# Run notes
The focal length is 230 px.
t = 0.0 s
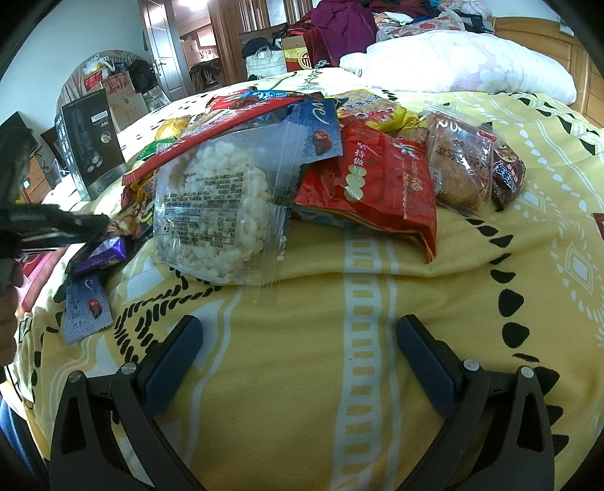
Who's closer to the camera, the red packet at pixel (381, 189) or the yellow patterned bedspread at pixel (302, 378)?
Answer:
The yellow patterned bedspread is the nearer one.
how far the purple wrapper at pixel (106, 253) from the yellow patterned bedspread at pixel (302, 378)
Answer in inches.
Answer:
Looks like 6.7 in.
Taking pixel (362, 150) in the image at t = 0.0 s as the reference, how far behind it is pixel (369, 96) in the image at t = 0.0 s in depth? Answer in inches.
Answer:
2.7 in farther.
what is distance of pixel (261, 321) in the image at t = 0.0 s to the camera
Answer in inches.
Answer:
It's roughly 4.0 in from the lens.
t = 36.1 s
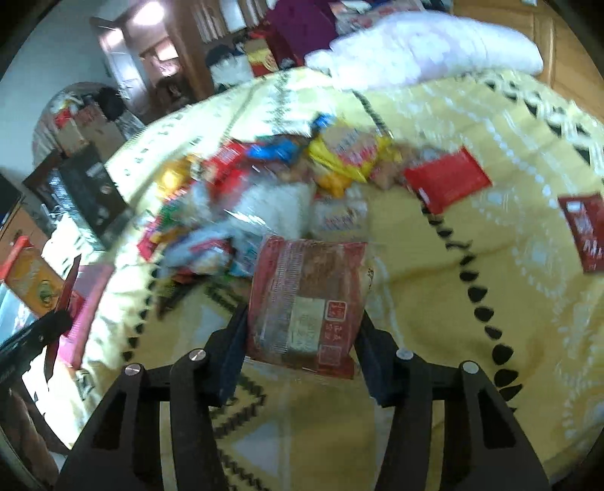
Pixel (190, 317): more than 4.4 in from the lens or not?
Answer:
Yes
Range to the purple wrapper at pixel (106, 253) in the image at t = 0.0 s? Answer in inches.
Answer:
Looks like 5.3 in.
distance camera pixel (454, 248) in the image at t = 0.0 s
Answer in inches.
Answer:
About 4.5 in.
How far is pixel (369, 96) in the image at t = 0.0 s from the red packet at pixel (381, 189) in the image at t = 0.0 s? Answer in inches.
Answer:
Roughly 6.0 in in a straight line.
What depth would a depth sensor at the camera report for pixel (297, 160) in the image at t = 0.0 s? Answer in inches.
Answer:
Depth: 4.2 in.
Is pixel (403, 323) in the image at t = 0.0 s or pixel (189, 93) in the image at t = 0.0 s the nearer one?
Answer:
That would be pixel (403, 323) in the image at t = 0.0 s.
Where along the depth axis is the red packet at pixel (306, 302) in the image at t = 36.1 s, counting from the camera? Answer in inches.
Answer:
Approximately 3.7 in.
